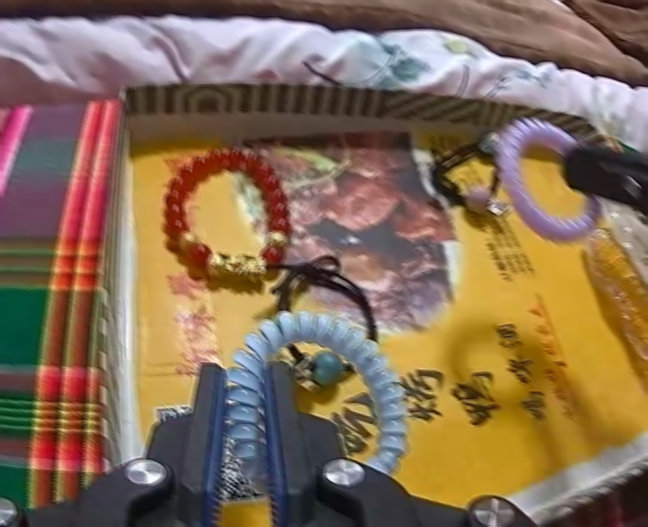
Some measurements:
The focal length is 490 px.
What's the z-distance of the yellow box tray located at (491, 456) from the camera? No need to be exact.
The depth of the yellow box tray located at (491, 456) is 181 mm.

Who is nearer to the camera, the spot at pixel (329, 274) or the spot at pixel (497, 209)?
Depth-wise, of the spot at pixel (329, 274) and the spot at pixel (497, 209), the nearer is the spot at pixel (329, 274).

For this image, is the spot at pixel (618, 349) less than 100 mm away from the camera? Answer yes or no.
No.

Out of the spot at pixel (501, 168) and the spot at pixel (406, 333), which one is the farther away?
Of the spot at pixel (501, 168) and the spot at pixel (406, 333), the one with the larger depth is the spot at pixel (406, 333).

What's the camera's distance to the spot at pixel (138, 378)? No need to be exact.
Relative to the camera, the spot at pixel (138, 378) sits at a depth of 168 mm.

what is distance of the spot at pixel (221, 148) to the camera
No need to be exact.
The distance between the camera and the spot at pixel (221, 148) comes out to 243 mm.

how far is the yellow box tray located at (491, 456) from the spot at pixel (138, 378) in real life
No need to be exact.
The yellow box tray located at (491, 456) lies at a distance from the spot at pixel (138, 378) of about 143 mm.

